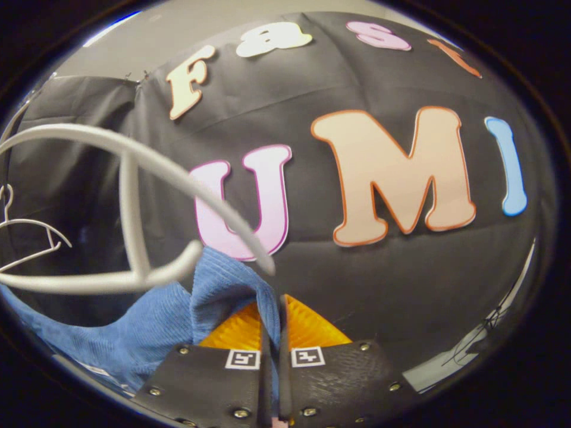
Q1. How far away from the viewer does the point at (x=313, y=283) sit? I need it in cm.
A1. Somewhere near 41.1 cm.

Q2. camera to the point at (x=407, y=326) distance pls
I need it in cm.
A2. Somewhere near 33.1 cm.

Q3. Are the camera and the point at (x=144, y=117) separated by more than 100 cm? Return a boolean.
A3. false

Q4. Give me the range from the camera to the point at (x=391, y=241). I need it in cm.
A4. Roughly 34.7 cm.

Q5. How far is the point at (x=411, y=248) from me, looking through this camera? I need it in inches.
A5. Depth: 13.1 in.

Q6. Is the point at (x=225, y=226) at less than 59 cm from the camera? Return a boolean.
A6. true

